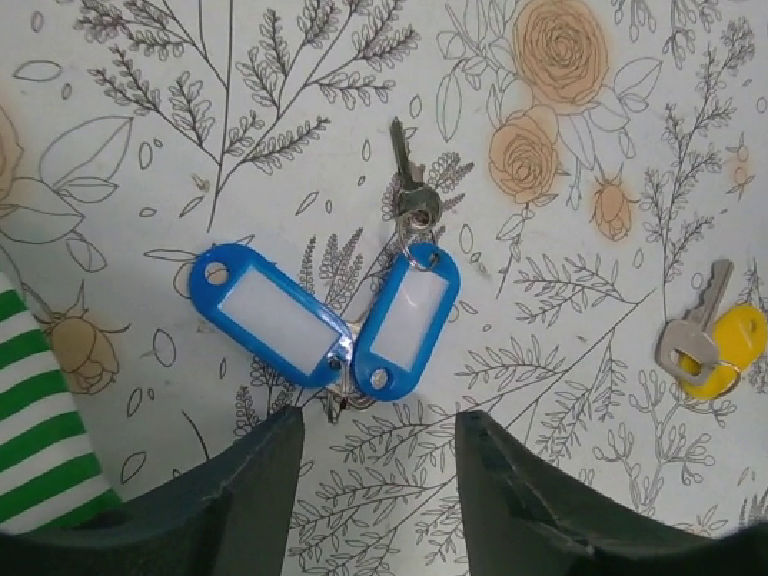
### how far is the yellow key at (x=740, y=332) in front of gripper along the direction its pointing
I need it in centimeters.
roughly 6.2 centimeters

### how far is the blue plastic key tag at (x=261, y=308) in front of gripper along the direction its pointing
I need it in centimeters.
roughly 2.3 centimeters

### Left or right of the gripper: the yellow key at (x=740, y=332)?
right

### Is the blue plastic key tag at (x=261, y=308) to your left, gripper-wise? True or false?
true

